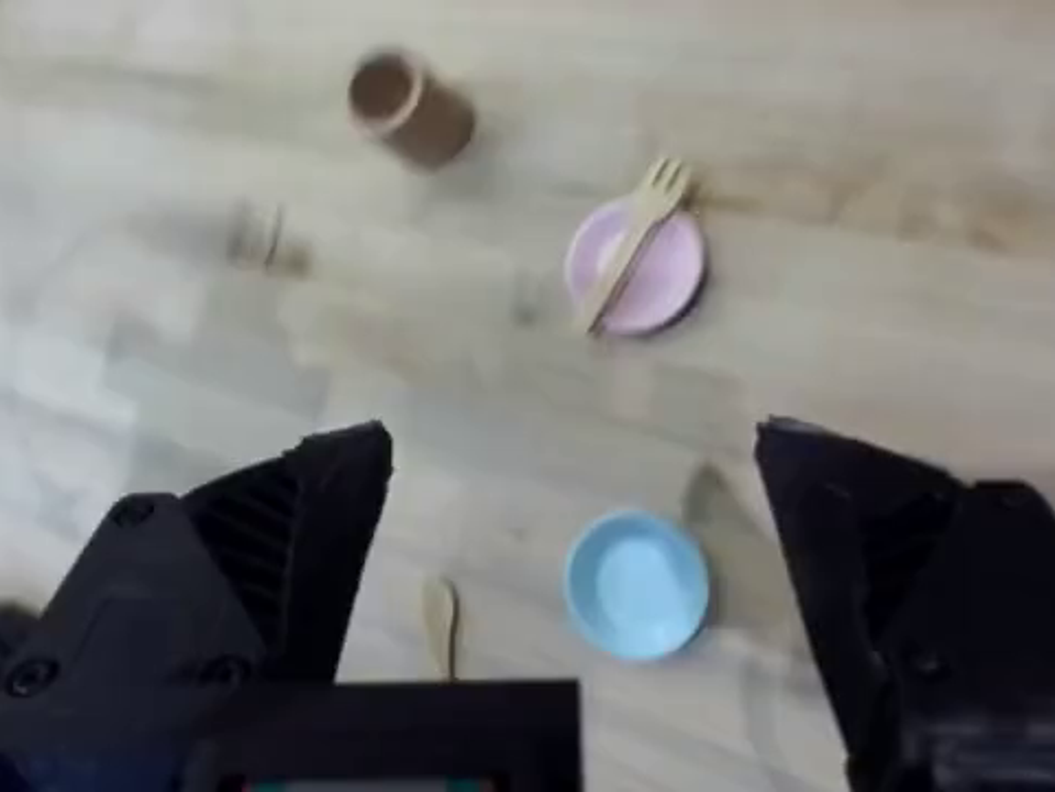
- teleop here, will the blue plate at (638, 575) fit between the pads at 6.1 inches open? Write 1 for yes and 0 for no.
- 1
- Could you estimate how far the blue plate at (638, 575) is from the camera? In inches, please. Round it.
- approx. 17 inches
